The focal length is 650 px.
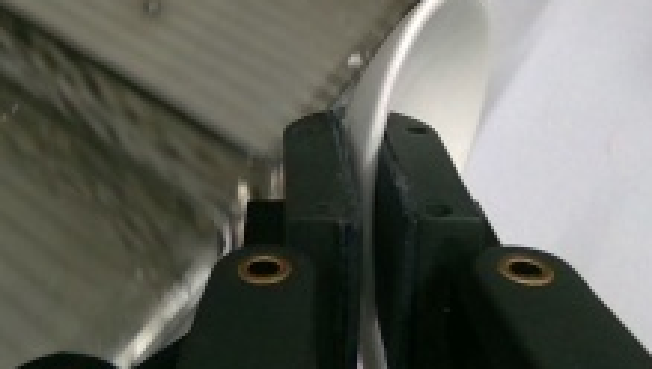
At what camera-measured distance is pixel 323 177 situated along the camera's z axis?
3.52 inches

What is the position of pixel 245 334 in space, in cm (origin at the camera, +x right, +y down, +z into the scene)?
(-0.8, 1.4, 6.3)

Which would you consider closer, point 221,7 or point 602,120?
point 602,120

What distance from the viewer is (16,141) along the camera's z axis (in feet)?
0.834

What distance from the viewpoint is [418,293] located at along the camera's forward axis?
0.264 ft

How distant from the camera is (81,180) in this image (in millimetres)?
246

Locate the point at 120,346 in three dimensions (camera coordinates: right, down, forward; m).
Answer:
(-0.069, 0.054, 0.219)

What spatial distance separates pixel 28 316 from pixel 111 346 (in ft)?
0.105

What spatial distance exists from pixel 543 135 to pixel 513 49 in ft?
0.157

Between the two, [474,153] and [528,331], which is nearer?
[528,331]

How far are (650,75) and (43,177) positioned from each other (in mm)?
263

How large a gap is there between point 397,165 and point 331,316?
0.92 inches

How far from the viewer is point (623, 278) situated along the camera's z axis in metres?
0.244

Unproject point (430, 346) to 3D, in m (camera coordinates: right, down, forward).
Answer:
(0.013, 0.020, 0.082)

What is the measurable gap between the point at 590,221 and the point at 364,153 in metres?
0.184

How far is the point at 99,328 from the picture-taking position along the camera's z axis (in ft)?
0.726

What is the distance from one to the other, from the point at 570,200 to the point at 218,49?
0.529ft

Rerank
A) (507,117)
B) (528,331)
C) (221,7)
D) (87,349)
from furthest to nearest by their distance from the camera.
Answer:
1. (221,7)
2. (507,117)
3. (87,349)
4. (528,331)

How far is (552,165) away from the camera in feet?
0.874

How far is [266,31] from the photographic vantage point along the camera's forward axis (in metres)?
0.293

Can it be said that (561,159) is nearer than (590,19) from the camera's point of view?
Yes

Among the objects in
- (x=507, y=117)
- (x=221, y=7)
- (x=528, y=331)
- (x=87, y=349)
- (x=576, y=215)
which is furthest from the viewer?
(x=221, y=7)

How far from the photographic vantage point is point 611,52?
0.298 metres
